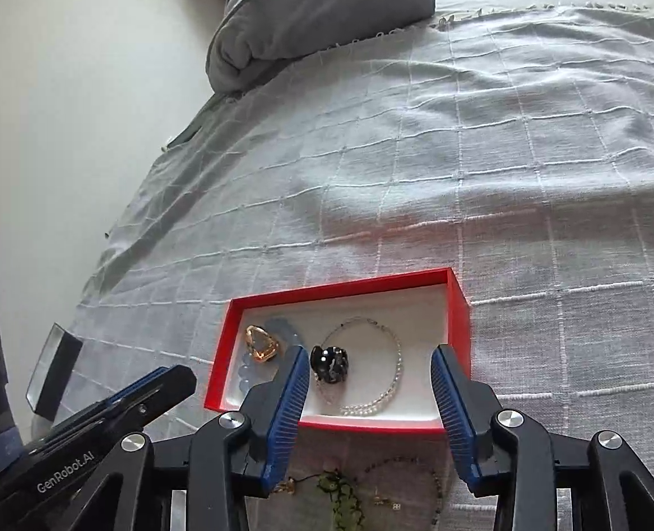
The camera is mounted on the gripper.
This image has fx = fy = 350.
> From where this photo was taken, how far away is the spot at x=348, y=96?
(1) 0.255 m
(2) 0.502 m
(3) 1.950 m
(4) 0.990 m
2
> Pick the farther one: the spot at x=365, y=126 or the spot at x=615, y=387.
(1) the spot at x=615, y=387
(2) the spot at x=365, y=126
2
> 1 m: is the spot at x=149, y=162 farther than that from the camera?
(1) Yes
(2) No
1
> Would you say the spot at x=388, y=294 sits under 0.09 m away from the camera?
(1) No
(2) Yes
1
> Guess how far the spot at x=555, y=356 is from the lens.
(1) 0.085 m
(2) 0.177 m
2
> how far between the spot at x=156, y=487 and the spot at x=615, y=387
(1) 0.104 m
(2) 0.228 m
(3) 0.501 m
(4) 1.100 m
2
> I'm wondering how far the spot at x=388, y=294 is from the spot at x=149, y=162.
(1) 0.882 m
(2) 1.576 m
2
